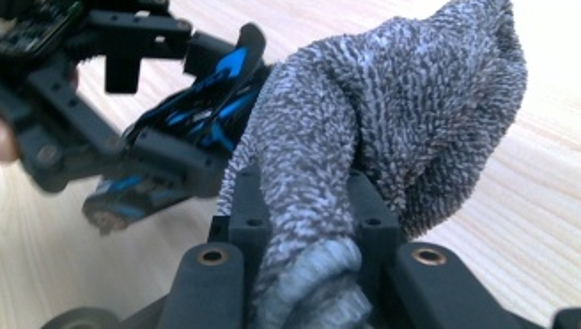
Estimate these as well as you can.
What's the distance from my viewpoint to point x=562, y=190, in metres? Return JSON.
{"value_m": 0.231}
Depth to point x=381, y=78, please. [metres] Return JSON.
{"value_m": 0.100}
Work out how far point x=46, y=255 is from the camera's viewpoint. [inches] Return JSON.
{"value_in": 10.8}
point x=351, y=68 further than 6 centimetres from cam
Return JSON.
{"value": true}
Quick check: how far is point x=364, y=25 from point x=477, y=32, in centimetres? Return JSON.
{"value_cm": 26.0}
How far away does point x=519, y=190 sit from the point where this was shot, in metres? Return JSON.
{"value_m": 0.236}
